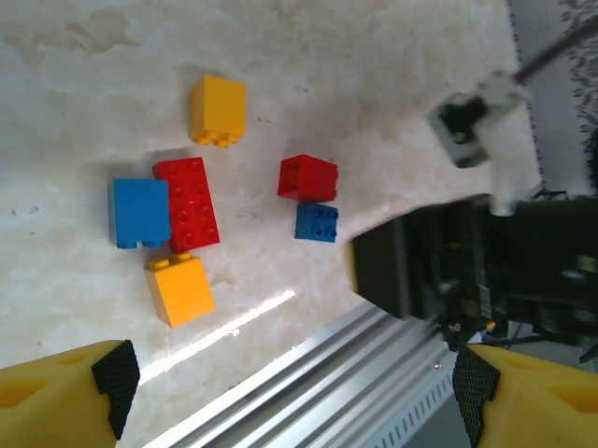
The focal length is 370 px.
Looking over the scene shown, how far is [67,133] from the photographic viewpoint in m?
0.23

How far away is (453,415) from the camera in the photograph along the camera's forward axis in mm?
452

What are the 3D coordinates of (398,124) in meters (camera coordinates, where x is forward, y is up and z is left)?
(0.409, 0.114, -0.118)

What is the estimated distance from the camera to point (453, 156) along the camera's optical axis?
21.3 centimetres

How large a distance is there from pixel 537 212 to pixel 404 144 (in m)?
0.24

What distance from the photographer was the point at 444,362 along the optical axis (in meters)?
0.44

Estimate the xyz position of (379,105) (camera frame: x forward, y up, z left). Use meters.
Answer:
(0.393, 0.131, -0.093)

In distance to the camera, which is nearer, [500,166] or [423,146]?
[500,166]

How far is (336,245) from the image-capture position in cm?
35.4

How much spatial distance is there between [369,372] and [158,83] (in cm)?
32.9

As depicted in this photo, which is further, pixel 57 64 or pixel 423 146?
pixel 423 146

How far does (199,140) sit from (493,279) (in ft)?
0.70

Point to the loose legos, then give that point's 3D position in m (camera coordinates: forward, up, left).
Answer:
(187, 204), at (0.255, 0.015, 0.073)

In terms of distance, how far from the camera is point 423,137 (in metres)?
0.43

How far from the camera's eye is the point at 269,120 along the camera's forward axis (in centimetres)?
31.6

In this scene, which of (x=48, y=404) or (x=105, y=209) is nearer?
(x=48, y=404)

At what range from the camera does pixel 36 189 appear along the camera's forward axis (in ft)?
0.73

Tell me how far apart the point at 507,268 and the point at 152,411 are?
0.813 feet
